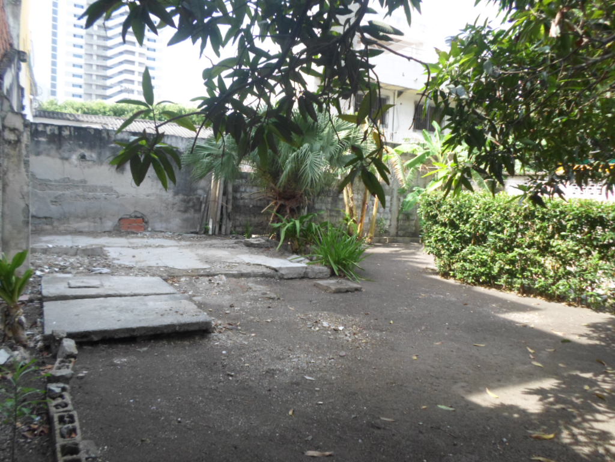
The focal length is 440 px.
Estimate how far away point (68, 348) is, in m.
4.266
